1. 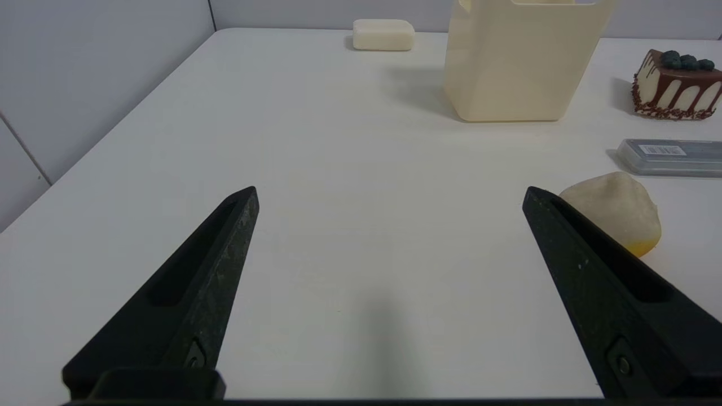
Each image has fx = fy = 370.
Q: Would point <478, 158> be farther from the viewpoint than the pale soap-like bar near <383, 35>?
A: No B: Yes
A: A
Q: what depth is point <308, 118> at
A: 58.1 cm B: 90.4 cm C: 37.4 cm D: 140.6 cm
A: C
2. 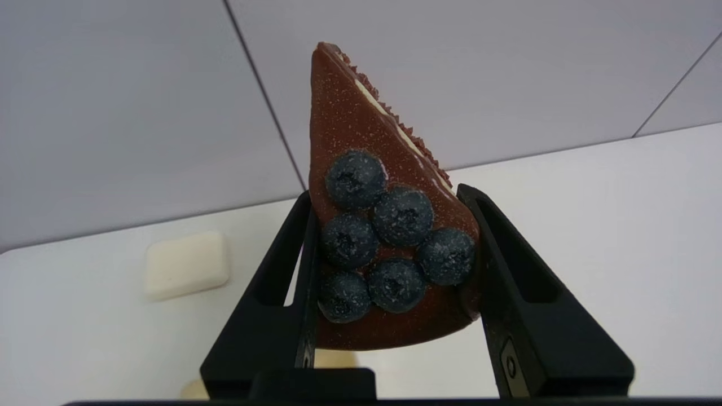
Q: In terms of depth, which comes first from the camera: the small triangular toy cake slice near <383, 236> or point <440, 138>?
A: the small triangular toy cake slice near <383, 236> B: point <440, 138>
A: A
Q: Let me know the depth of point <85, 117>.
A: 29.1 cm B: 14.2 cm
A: A
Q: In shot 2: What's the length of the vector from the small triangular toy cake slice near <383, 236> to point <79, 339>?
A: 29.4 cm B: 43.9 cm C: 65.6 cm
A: B
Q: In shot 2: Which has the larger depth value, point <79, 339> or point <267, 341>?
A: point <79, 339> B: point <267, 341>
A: A
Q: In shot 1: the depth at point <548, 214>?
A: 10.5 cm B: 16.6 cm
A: A
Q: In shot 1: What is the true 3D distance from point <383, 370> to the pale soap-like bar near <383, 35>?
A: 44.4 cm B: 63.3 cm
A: A
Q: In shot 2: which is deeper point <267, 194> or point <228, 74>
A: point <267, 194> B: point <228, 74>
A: A
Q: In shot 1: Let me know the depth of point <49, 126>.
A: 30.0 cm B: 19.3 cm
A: A
